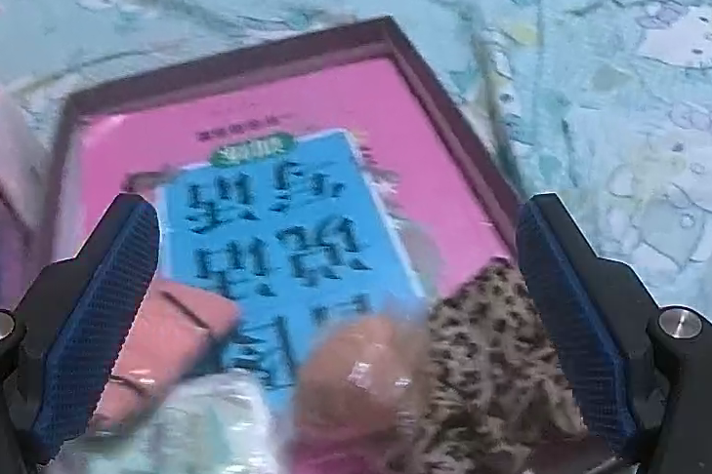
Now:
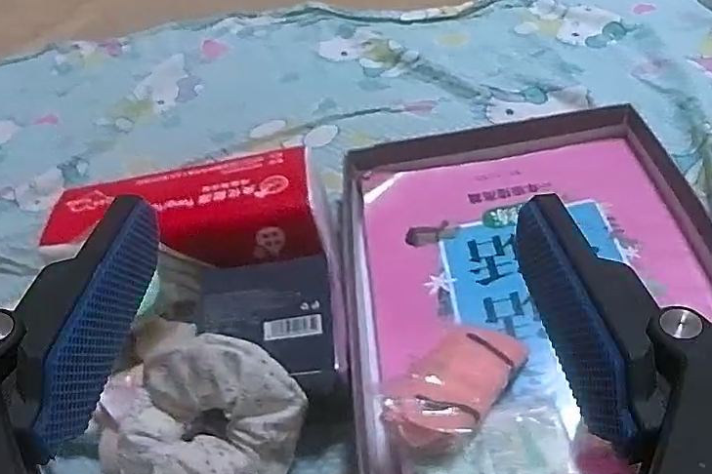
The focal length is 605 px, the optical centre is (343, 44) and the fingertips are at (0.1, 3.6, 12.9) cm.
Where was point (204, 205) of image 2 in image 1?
out of view
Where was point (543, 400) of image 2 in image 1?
[248, 374]
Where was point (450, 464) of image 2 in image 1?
[117, 453]
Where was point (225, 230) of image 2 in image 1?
out of view
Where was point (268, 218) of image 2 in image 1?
out of view
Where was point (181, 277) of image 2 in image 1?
out of view
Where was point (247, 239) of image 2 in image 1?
out of view
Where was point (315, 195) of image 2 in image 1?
out of view
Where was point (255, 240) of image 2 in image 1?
out of view
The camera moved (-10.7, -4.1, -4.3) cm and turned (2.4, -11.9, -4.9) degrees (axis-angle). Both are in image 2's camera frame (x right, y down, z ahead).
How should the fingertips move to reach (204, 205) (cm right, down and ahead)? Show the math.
Match in image 1: out of view, so can't triangulate
Depth by eye ≈ 33.6 cm
Right of the camera ≈ -8.0 cm
Down from the camera ≈ 9.4 cm
Offset = (right, down, depth) - fingertips = (-8.0, 9.4, 33.6) - (0.1, 3.6, 12.9) = (-8.1, 5.8, 20.7) cm
Is that point where the fingertips would close? no
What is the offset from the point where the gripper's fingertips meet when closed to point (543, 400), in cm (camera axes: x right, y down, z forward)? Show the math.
Match in image 1: (248, 374)
Lens distortion: too large to triangulate
Depth by eye ≈ 24.9 cm
Right of the camera ≈ 9.9 cm
Down from the camera ≈ 17.6 cm
Offset = (right, down, depth) - fingertips = (9.9, 17.6, 24.9) - (0.1, 3.6, 12.9) = (9.8, 14.0, 12.0) cm
Is that point where the fingertips would close? no
